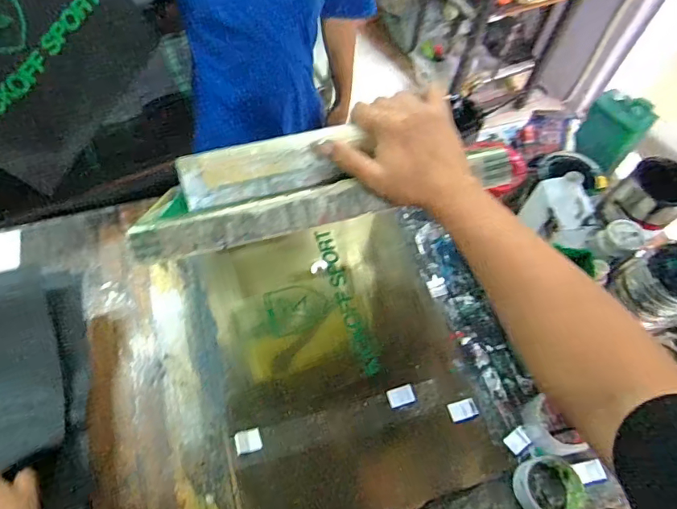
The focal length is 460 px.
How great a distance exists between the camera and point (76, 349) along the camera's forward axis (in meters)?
0.693

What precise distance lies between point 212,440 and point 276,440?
0.333ft

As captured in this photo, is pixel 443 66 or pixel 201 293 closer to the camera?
pixel 201 293

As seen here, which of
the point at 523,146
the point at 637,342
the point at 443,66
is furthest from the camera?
the point at 443,66

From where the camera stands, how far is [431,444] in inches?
29.21

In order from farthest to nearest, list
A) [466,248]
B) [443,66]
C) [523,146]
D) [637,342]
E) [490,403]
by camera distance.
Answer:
[443,66] → [523,146] → [490,403] → [466,248] → [637,342]

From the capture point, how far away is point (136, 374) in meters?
0.758

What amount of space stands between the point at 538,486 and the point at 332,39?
1021 mm

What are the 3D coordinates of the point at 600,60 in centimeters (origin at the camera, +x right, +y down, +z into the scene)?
(114.0, -84.6, 210.9)

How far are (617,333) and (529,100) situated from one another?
2.179m

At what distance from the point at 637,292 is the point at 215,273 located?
794 millimetres

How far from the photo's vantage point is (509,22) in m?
2.006

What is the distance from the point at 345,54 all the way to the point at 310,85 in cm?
14.2

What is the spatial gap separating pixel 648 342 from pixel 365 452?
18.41 inches

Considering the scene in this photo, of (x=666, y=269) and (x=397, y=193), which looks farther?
(x=666, y=269)

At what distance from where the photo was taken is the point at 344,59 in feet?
3.861

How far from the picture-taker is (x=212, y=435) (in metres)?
0.719

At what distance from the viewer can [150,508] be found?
658mm

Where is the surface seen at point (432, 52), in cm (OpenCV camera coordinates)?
(42.5, -92.1, 214.8)

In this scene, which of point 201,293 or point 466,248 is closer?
point 466,248

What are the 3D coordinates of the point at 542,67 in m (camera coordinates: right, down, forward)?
(0.918, -0.846, 2.163)

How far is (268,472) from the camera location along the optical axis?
69.8cm

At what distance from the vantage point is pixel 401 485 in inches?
27.99
